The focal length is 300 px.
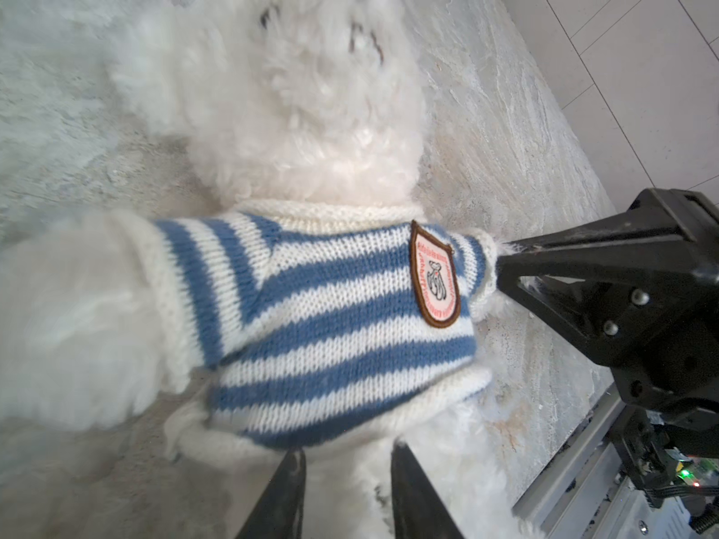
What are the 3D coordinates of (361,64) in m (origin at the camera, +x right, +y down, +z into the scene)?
(0.000, -0.068, 0.112)

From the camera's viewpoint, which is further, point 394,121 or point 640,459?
point 640,459

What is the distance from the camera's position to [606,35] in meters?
0.582

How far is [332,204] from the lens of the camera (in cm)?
12.0

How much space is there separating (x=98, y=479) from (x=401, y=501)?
126 millimetres

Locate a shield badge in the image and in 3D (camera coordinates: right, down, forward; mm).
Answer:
(435, 275), at (32, 3, 128)

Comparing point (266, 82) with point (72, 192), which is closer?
point (266, 82)

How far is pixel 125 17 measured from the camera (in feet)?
0.638

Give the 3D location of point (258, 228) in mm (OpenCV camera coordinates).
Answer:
(-36, -13, 106)

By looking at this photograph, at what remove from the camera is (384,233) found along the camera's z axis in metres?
0.122

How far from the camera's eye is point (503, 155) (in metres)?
0.404

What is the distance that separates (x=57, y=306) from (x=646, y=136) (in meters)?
0.784

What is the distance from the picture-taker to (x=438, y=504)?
0.064 m

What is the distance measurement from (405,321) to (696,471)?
1.583 ft

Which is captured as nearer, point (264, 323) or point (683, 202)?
point (264, 323)

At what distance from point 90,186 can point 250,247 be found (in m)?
0.115

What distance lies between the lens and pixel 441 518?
0.061 m

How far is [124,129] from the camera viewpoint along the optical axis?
168 mm
